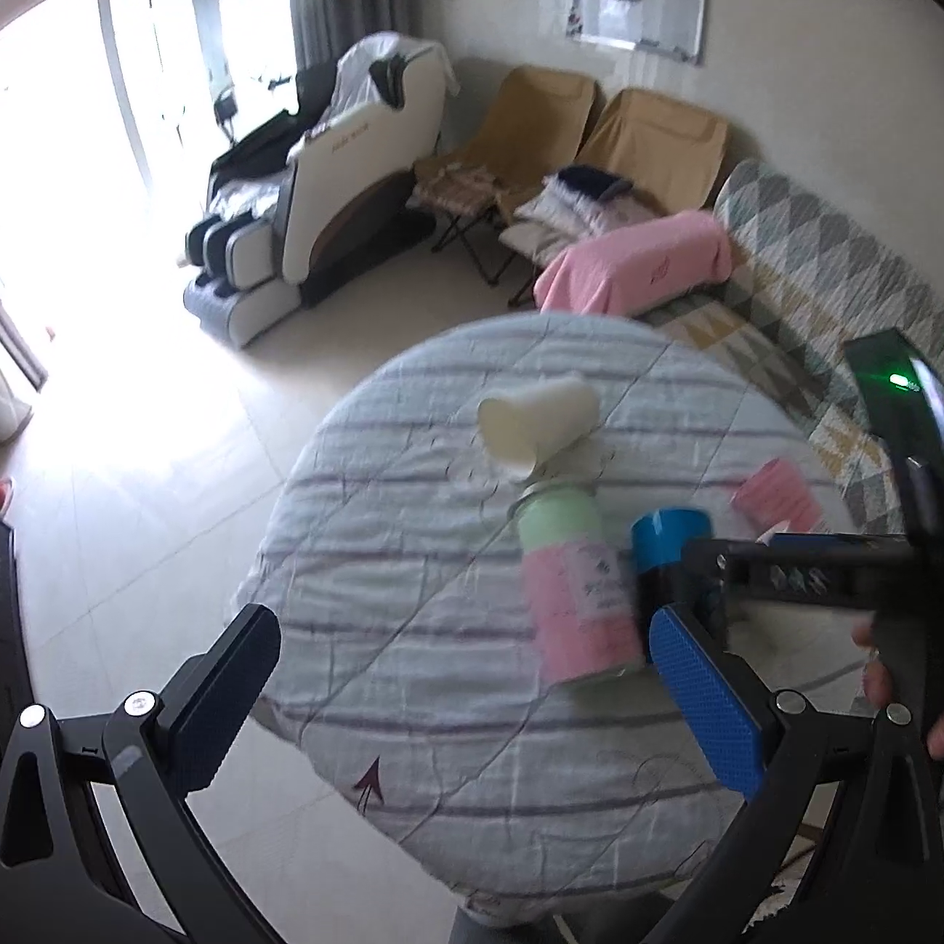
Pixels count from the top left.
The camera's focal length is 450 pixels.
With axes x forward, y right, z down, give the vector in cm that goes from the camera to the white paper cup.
(32.7, 4.8, -4.0)
